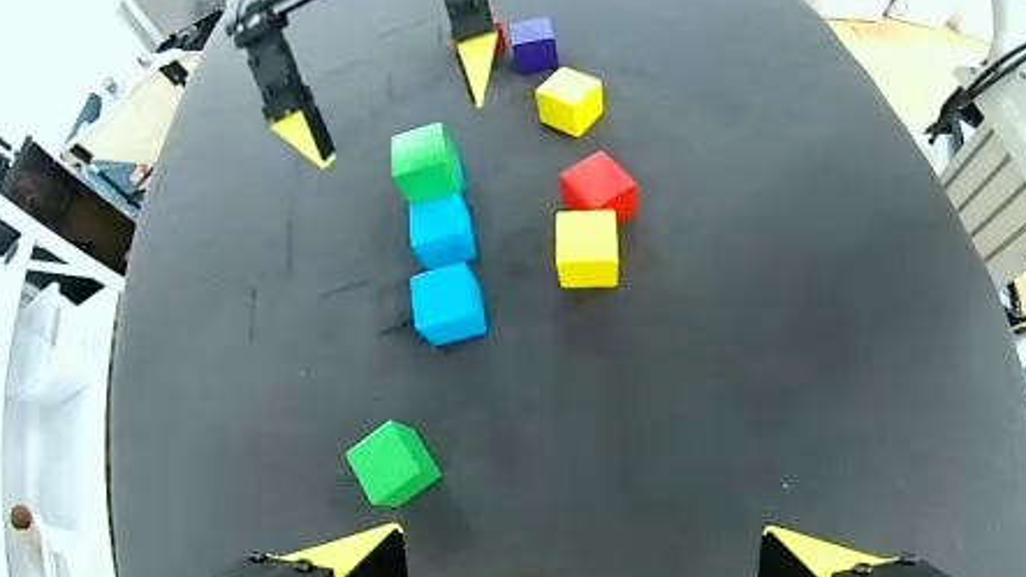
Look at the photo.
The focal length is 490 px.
Question: depth of the green cube @ [390, 462]
Measure in cm.
Answer: 21.2cm

Question: depth of the yellow cube @ [570, 100]
Measure in cm.
Answer: 26.6cm

Question: depth of the blue cube @ [448, 293]
Measure in cm.
Answer: 23.5cm

Question: depth of the red cube @ [596, 184]
Measure in cm.
Answer: 24.7cm

Question: Quick check: width of the red cube @ [596, 184]? Measure in cm.
Answer: 4.2cm

Question: How far apart, point to point, are the red cube @ [596, 184] and the yellow cube @ [570, 100]? Measure in cm.
Answer: 6.8cm

